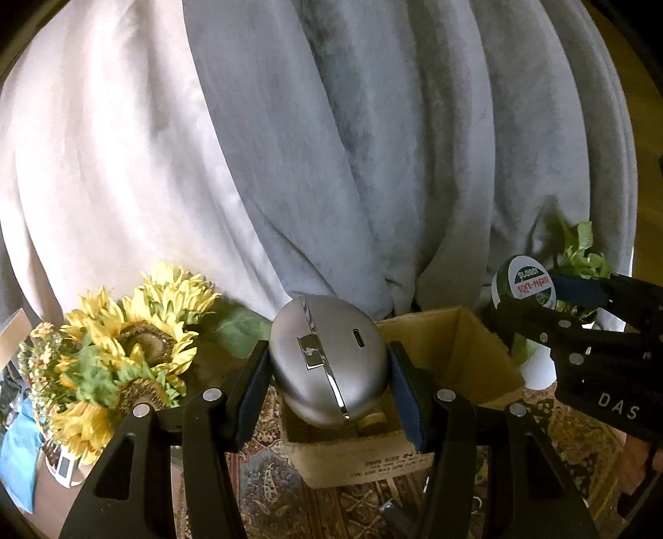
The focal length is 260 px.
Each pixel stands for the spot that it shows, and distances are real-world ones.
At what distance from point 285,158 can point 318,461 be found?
0.285 m

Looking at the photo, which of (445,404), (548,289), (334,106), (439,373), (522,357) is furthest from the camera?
(439,373)

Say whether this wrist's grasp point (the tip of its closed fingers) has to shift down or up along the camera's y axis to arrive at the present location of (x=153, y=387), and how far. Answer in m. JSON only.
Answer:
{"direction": "down", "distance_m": 0.044}

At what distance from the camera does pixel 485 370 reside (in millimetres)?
247

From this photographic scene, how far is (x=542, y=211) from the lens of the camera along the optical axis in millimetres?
274

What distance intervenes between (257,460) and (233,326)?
195mm

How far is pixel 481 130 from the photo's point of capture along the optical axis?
0.201 metres

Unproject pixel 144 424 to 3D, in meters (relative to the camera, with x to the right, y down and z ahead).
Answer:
(-0.053, 0.042, 0.050)

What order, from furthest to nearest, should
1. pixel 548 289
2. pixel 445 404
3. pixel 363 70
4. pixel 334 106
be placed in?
pixel 334 106, pixel 363 70, pixel 548 289, pixel 445 404

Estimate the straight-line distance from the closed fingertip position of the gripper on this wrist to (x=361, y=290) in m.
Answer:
0.204

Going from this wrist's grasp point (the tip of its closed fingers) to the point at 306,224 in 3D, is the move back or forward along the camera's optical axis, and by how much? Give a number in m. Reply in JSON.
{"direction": "forward", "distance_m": 0.147}

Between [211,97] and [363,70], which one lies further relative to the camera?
[211,97]

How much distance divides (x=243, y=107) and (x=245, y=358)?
0.904 ft

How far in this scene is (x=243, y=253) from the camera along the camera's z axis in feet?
1.064

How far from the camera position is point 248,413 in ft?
0.236

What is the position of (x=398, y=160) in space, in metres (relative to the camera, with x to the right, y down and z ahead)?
(0.078, -0.136, 0.258)

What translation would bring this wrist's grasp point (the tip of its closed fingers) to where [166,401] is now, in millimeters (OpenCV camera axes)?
(-117, 53, 11)

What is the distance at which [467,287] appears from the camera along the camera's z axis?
0.325 meters

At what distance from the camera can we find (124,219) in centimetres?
24.4

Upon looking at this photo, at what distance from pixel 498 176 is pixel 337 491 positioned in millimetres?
491

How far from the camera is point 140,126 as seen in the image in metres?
0.177

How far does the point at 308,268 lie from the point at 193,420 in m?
0.313

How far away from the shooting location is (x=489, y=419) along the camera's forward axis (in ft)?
0.199

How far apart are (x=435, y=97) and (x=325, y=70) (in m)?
0.130

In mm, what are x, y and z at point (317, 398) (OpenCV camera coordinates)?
(-4, 40, 81)

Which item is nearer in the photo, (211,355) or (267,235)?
(211,355)

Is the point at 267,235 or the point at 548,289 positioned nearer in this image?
the point at 548,289
